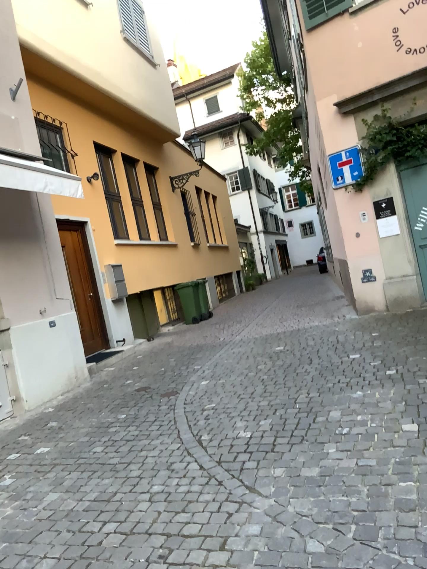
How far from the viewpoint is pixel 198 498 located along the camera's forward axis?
2768 mm

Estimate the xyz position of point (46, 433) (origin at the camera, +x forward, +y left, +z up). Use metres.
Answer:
(4.41, 1.54, -1.44)

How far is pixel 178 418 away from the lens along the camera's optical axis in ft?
14.0

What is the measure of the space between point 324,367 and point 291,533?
279 cm

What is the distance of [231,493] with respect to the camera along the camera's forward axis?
9.04 feet

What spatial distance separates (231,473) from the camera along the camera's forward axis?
3.01m

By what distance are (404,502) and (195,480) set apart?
1.26 metres

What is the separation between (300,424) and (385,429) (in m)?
0.63

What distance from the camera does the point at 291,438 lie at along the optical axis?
11.0 ft

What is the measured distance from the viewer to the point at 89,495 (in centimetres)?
302

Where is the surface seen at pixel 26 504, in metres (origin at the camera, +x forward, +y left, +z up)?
(3.03, 1.19, -1.45)

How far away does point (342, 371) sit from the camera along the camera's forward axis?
15.2 ft

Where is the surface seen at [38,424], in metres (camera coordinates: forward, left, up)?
(4.73, 1.74, -1.46)

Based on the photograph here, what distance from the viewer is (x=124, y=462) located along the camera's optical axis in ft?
11.4

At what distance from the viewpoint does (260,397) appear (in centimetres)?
438
